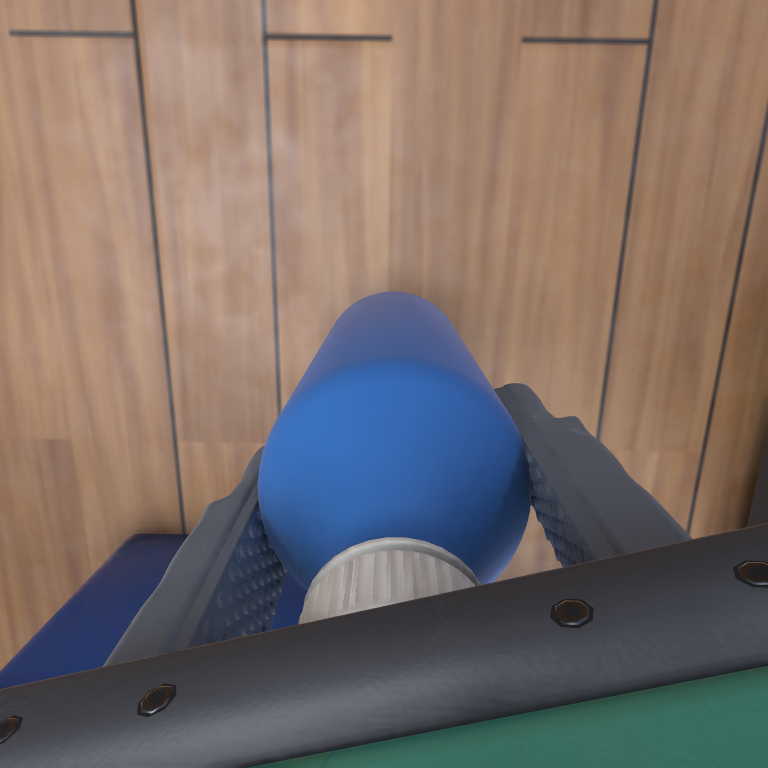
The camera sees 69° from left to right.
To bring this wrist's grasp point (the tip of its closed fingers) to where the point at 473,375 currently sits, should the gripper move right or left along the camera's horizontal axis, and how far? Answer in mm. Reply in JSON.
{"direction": "right", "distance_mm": 18}

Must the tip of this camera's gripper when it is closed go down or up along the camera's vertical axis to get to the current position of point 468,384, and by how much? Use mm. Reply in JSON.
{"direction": "up", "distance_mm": 21}

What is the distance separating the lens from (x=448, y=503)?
10.8 cm

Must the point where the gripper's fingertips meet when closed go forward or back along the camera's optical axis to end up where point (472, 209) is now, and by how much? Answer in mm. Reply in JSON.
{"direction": "forward", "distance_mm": 426}

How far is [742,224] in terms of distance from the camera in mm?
611

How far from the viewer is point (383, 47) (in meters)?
0.567

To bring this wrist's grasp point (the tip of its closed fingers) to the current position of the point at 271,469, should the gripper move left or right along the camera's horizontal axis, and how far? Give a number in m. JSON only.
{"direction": "left", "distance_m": 0.031}

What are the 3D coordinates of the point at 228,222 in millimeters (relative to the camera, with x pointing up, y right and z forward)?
(178, -172, 618)

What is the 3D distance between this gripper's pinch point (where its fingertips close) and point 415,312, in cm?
5.7

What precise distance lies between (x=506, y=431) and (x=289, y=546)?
0.055 m

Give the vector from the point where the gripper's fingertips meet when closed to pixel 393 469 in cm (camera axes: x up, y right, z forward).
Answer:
(0.4, -0.3, -7.5)

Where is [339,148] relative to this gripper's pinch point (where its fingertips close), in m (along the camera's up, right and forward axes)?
(0.271, -0.052, 0.410)

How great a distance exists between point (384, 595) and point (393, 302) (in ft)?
0.556

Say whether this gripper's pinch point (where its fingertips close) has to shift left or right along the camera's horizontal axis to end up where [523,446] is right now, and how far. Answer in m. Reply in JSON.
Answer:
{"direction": "right", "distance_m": 0.029}

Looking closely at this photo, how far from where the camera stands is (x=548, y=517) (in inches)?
4.84

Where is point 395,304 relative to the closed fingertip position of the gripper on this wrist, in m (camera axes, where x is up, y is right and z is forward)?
(0.053, 0.000, 0.044)

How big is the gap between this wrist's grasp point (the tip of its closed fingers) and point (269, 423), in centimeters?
52.1

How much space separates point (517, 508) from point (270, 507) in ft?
0.186

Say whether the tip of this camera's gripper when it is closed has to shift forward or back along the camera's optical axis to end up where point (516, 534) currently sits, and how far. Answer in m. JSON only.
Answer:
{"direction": "back", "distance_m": 0.055}

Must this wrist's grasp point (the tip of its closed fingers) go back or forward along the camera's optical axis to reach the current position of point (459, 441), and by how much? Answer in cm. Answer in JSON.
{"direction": "back", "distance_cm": 6.6}
